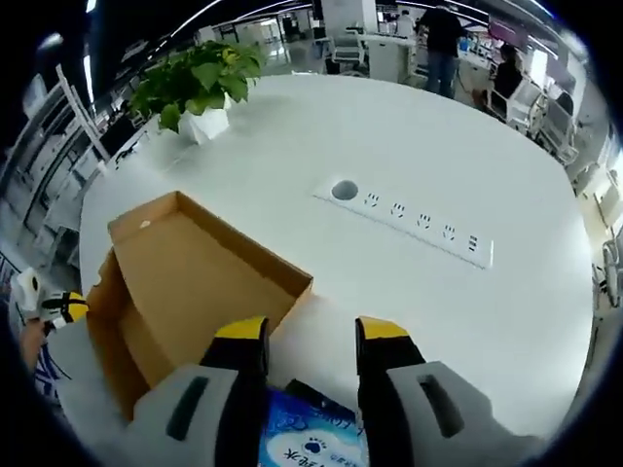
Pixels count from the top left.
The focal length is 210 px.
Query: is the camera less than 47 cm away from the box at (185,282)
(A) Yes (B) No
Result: (A) Yes
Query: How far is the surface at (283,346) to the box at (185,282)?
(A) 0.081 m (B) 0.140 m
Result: (B) 0.140 m
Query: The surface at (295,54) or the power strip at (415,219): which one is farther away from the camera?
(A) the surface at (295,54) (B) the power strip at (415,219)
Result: (A) the surface at (295,54)
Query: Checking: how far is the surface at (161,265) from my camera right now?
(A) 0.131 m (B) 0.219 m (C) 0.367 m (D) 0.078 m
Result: (B) 0.219 m
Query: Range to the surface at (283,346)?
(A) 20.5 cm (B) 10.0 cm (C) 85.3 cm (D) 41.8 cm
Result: (A) 20.5 cm
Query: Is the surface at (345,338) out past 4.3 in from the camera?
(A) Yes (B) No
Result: (A) Yes
